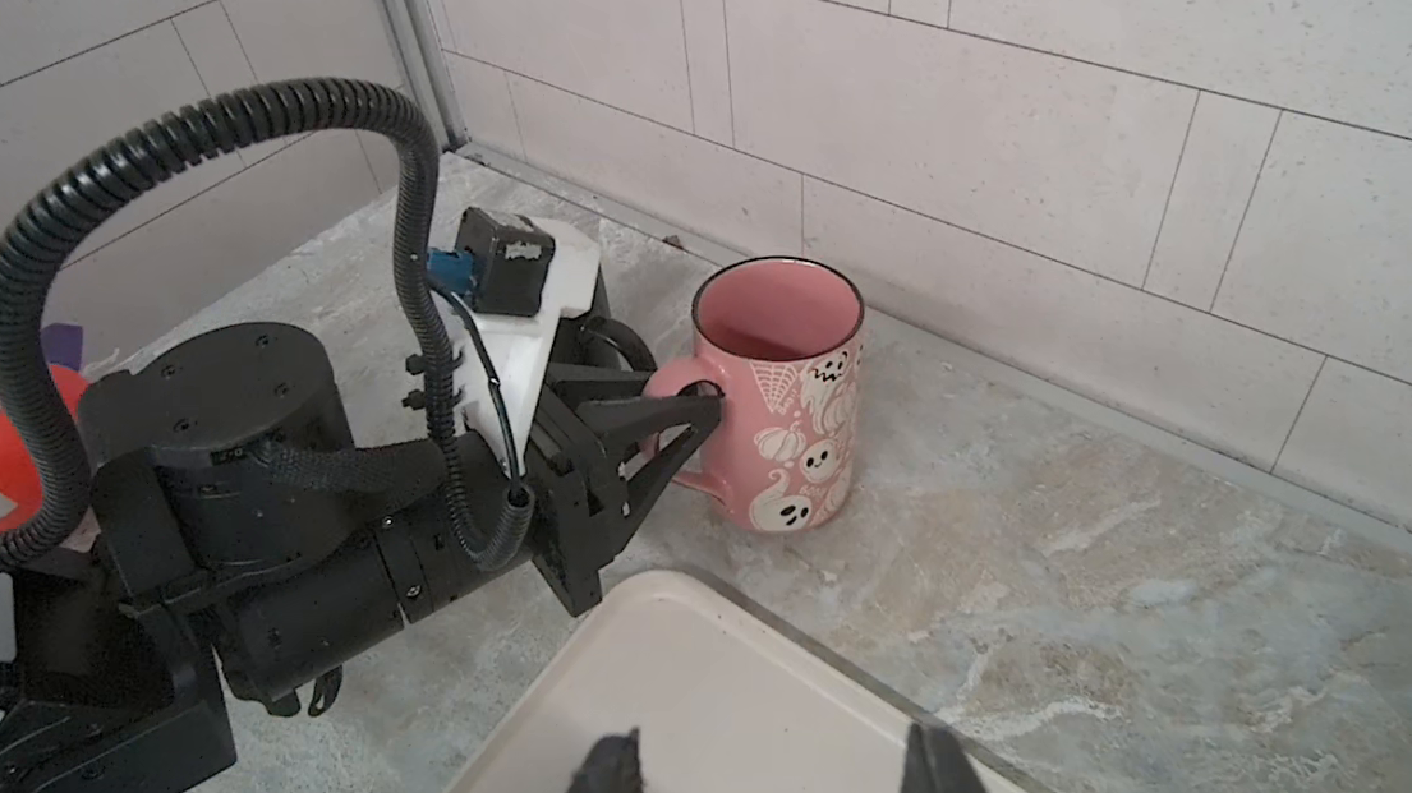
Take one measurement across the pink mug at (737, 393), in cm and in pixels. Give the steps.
Real size ≈ 10.6 cm
Edges: (647, 388), (858, 400)
Apparent size = √((858 − 647)² + (400 − 388)²) = 211 px
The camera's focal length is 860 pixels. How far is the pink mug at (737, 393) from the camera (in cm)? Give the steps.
Distance from the camera = focal length × real size ÷ apparent size = 860 × 10.6 ÷ 211 = 43.2 cm
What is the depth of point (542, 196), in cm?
74.5
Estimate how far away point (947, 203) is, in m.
0.547
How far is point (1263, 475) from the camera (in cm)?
50.4
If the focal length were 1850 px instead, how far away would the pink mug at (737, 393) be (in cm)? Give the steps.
Distance from the camera = focal length × real size ÷ apparent size = 1850 × 10.6 ÷ 211 = 92.9 cm
